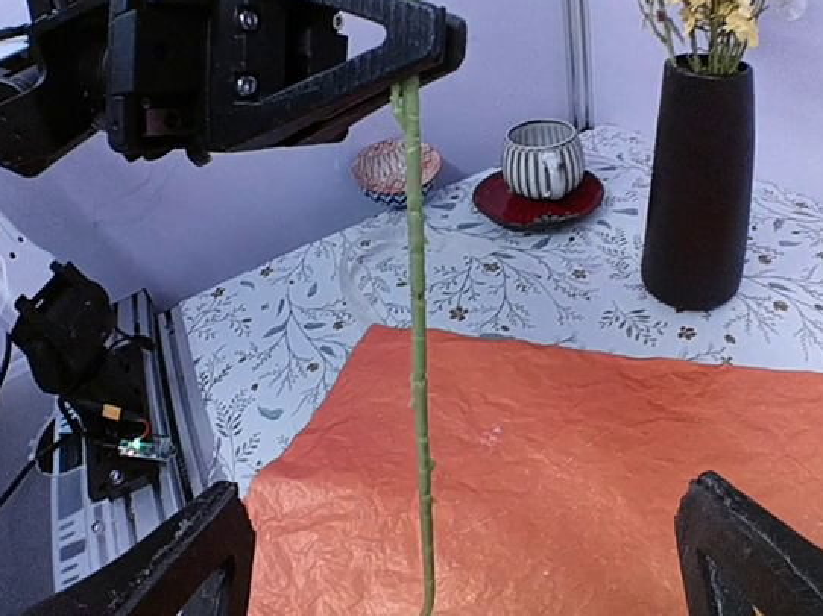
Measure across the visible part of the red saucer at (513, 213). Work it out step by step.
Real span ≈ 15.2 cm
Edge pixels: (474, 201), (602, 201)
Span in pixels = 602 - 474 = 128 px
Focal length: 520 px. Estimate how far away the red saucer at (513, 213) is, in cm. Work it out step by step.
Depth = focal length · real span / span in pixels = 520 · 15.2 / 128 = 61.8 cm
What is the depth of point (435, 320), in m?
0.474
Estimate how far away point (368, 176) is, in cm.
65.7
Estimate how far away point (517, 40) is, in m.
0.743
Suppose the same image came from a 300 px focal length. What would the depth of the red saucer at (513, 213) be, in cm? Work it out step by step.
Depth = focal length · real span / span in pixels = 300 · 15.2 / 128 = 35.6 cm
